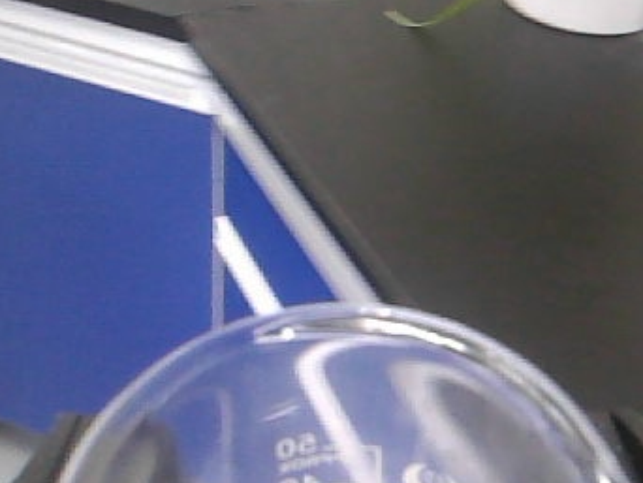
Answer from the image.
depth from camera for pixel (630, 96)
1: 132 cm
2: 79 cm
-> 2
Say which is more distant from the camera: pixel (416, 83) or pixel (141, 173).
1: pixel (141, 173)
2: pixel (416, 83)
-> 1
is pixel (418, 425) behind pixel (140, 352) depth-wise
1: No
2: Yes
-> 1
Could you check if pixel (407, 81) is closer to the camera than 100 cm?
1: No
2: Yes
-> 2
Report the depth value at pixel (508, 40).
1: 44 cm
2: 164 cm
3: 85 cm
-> 3
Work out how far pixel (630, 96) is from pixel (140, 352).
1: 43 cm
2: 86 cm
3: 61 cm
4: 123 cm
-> 3
